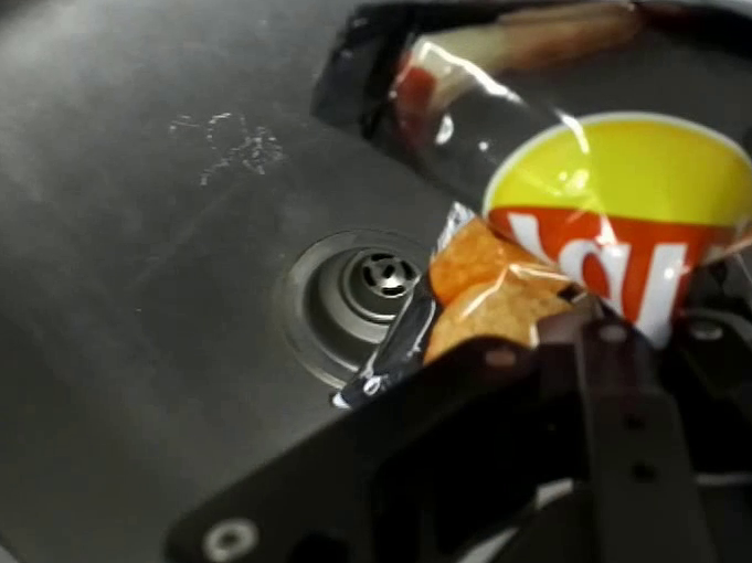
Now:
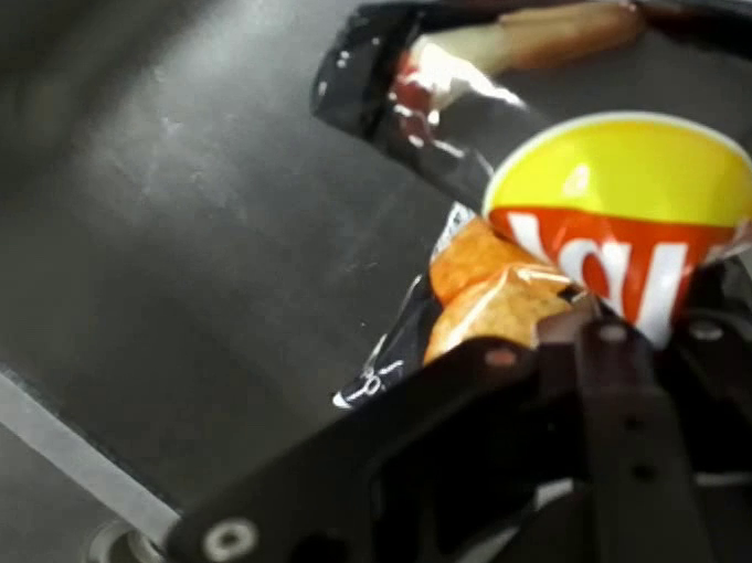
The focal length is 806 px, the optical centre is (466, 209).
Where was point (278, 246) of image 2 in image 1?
[66, 227]
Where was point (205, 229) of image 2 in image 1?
out of view
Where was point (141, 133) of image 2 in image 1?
out of view
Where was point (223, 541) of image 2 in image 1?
on the gripper
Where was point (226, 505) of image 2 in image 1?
on the gripper
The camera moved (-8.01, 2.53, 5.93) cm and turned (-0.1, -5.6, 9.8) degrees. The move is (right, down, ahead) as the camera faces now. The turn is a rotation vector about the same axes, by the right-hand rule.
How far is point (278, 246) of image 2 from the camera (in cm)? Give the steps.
Same point in image 1: (66, 227)
Lens distortion: small
Without the rotation = (66, 227) rotated by (0.1, 5.6, -9.8) degrees = (168, 283)
Shift in x = 168 - 278 = -110 px
Pixels from centre = 168 - 466 = -298 px
Depth = (focal length * move right - pixels from centre * move ahead) / shift = (806 * (-8.01) - (-298) * 5.93) / (-110) = (-6456.06 - (-1767.14)) / (-110) = -4688.92 / (-110) = 42.6 cm
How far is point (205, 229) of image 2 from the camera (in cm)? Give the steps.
Same point in image 1: out of view, so can't triangulate
Estimated depth: about 42.5 cm
